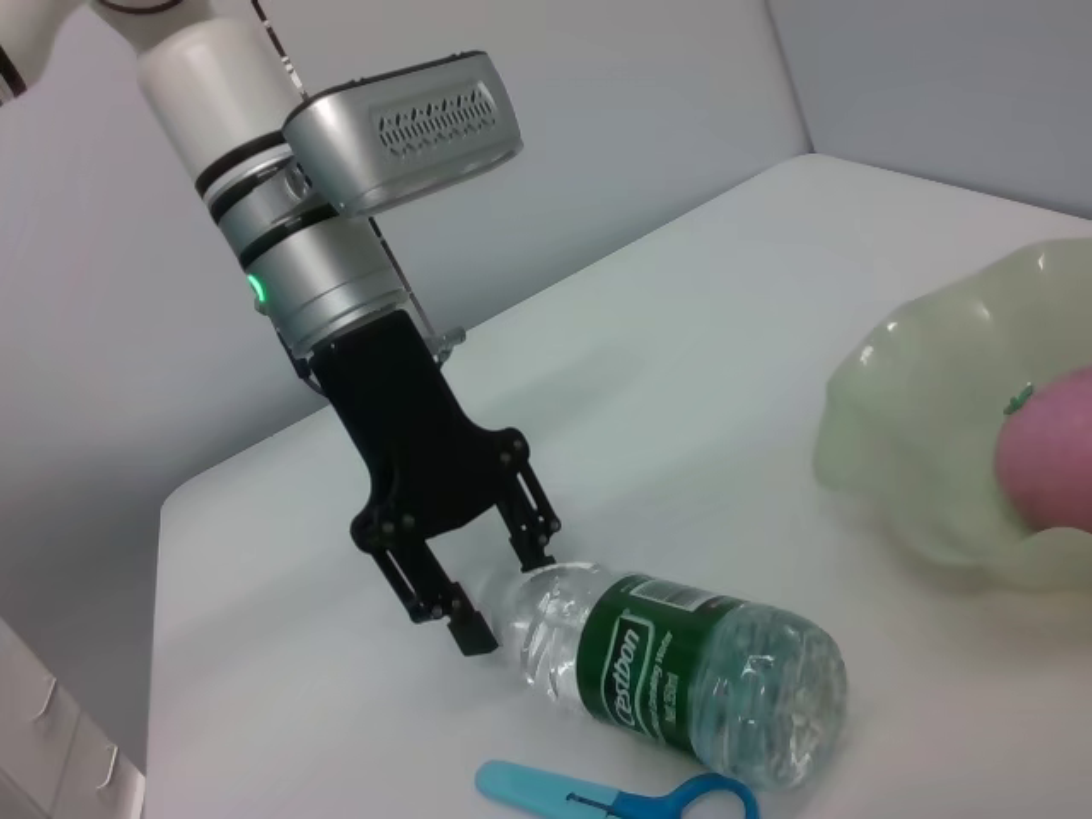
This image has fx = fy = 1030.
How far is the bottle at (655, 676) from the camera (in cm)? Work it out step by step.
Actual size ≈ 5.5 cm
Endpoints: (635, 730), (690, 589)
Size in pixels = sqrt((690 - 635)^2 + (730 - 589)^2) = 151 px
Distance from the camera = focal length * actual size / size in pixels = 1030 * 5.5 / 151 = 37.5 cm
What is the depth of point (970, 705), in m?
0.365
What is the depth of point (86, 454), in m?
0.790
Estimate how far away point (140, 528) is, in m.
0.827
